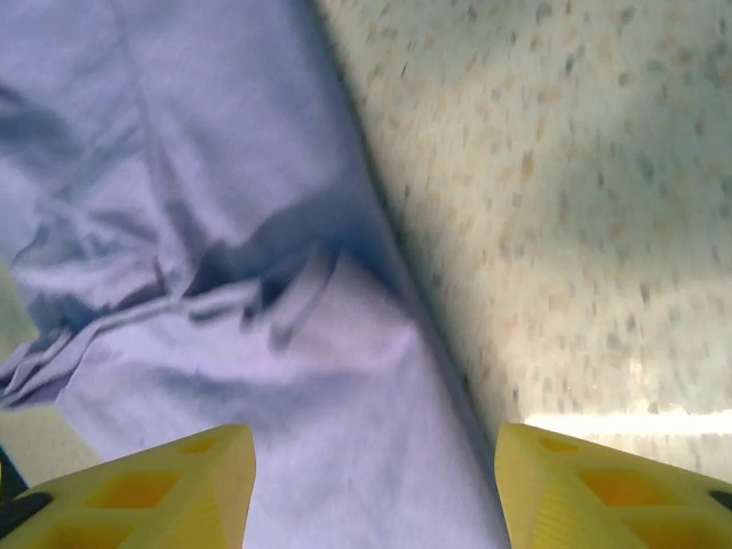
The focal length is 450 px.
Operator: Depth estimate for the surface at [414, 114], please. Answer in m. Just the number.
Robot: 0.122
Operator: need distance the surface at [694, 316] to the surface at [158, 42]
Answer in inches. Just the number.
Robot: 7.2
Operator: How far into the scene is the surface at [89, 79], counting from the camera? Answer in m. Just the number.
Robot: 0.178
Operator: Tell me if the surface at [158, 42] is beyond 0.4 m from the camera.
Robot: No
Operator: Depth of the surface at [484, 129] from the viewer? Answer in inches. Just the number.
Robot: 4.5
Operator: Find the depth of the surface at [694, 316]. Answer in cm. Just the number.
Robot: 10.5
